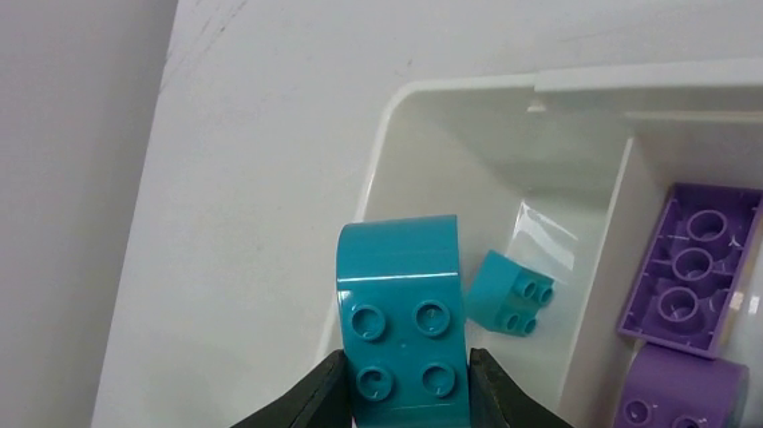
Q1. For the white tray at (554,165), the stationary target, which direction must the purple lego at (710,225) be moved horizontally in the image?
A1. left

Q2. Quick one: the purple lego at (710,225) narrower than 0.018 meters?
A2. no

